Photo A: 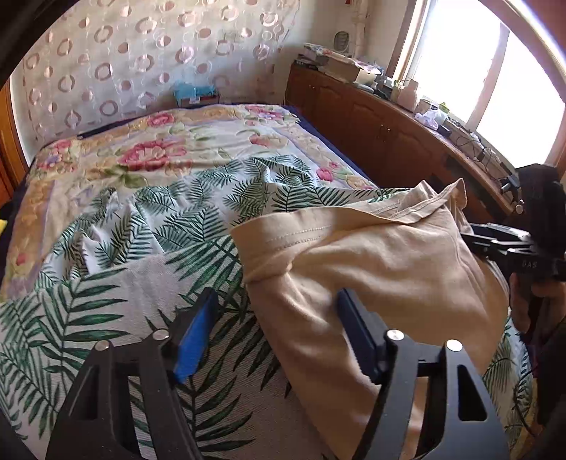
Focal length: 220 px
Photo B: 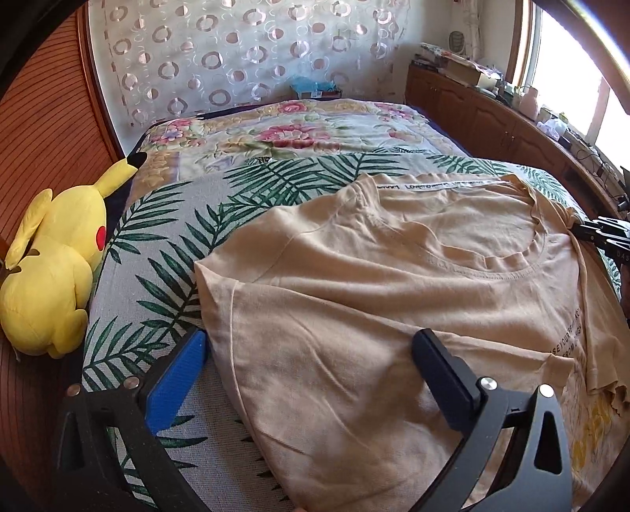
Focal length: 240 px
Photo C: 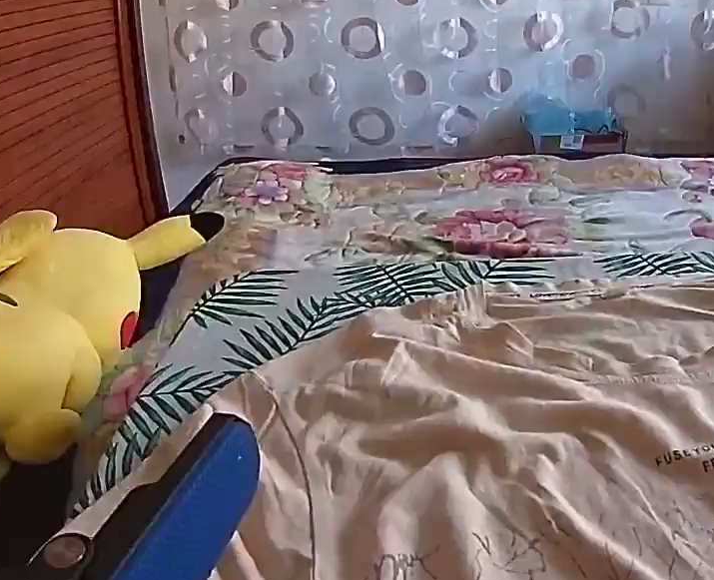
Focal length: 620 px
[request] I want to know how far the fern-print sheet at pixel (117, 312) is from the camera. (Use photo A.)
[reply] 0.101 metres
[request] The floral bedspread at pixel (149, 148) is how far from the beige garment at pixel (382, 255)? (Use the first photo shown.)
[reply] 0.830 metres
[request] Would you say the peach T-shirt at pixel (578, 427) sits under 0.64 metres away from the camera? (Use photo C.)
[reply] Yes
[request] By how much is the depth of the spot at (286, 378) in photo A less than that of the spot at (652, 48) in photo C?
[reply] 1.702 metres
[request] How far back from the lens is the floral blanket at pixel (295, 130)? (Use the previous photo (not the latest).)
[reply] 0.818 metres
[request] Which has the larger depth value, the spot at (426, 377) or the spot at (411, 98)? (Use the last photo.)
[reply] The spot at (411, 98)
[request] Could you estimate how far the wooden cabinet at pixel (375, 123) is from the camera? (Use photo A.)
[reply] 1.104 metres
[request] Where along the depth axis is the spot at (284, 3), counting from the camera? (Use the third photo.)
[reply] 1.923 metres
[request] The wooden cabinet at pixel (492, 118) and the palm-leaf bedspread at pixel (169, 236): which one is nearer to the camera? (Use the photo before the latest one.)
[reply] The palm-leaf bedspread
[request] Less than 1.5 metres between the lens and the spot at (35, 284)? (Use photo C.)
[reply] Yes
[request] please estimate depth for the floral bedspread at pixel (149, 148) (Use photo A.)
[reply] 0.658 metres
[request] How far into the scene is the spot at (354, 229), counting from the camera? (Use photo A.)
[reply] 0.148 metres
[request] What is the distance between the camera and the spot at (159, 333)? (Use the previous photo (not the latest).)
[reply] 0.109 metres
